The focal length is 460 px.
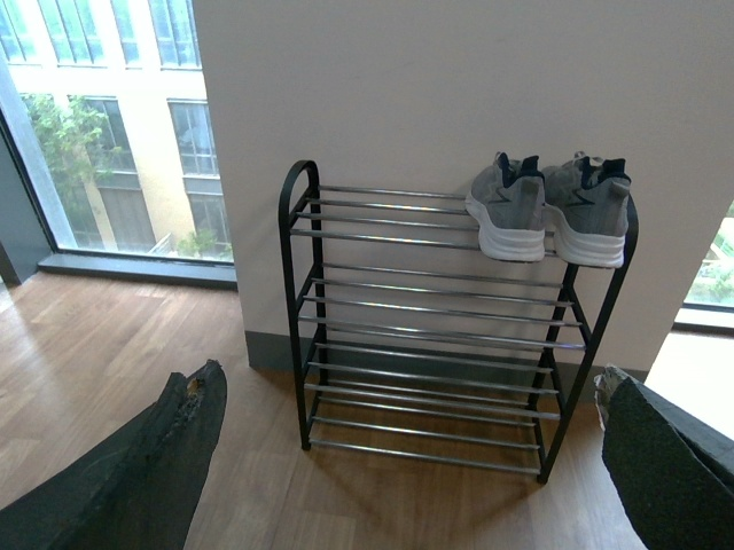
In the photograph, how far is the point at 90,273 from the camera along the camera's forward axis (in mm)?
1483

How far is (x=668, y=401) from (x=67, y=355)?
53.38 inches

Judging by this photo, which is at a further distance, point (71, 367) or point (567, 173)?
point (71, 367)

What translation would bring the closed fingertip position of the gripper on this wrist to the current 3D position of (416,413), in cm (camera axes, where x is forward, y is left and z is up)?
(82.8, -9.5, -24.7)

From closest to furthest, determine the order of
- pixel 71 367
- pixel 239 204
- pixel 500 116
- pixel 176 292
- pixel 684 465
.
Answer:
pixel 684 465 < pixel 500 116 < pixel 239 204 < pixel 71 367 < pixel 176 292

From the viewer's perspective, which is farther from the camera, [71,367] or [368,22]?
[71,367]

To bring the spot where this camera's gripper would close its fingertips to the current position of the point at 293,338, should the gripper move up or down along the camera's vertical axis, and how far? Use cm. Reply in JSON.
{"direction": "down", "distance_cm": 8.1}

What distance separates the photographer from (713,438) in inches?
2.96

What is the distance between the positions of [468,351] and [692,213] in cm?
46.7

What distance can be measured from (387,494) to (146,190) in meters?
1.118

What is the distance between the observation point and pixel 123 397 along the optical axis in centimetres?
102.8

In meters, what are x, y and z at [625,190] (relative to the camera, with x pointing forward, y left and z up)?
(0.515, -0.295, 0.103)

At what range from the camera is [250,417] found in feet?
3.102

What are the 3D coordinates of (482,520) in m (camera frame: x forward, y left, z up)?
(0.783, -0.201, -0.413)

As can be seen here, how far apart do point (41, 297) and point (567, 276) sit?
147.0 cm

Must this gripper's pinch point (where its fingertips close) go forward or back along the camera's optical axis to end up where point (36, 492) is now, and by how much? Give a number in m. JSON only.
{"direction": "back", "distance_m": 0.038}

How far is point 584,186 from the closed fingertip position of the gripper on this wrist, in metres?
0.528

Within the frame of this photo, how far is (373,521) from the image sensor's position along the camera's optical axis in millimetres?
784

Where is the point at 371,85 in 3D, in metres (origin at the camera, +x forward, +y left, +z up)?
(0.690, -0.008, 0.297)

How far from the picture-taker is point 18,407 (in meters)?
1.013

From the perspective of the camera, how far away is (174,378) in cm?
10.2

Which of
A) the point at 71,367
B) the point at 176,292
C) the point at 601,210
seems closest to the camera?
the point at 601,210

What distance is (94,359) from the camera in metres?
1.142

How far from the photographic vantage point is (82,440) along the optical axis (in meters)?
0.930

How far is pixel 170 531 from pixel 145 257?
63.36 inches

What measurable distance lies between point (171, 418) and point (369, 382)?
948 mm
